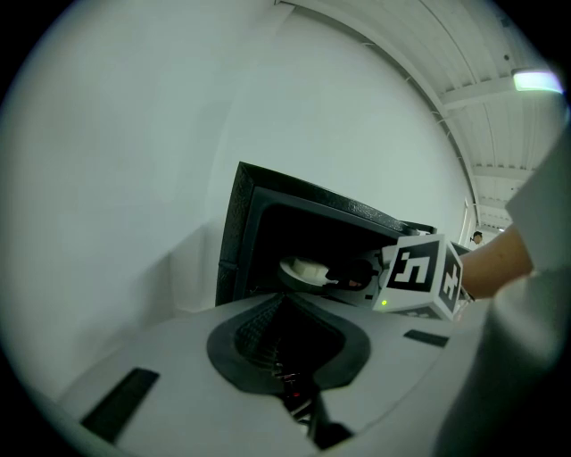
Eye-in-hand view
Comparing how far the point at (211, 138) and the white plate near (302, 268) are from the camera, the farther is the point at (211, 138).
